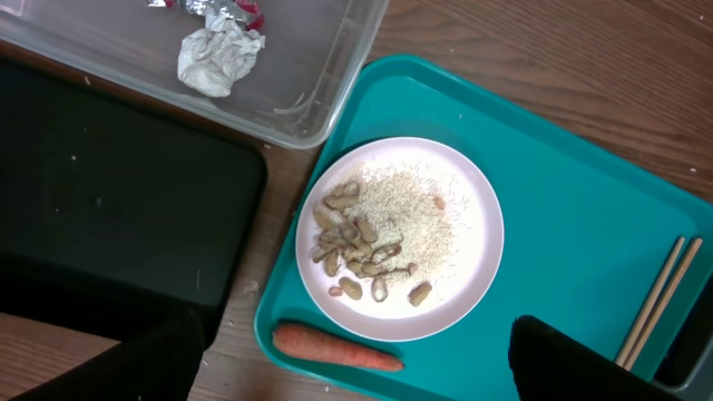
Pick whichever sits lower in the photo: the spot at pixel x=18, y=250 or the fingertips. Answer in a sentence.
In the photo, the fingertips appear lower than the spot at pixel x=18, y=250.
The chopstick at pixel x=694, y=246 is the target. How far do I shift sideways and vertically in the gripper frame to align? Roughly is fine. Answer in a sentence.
It's 349 mm to the right and 133 mm down.
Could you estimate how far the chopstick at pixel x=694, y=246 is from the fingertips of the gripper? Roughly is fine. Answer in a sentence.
I estimate 445 mm.
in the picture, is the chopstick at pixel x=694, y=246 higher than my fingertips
Yes.
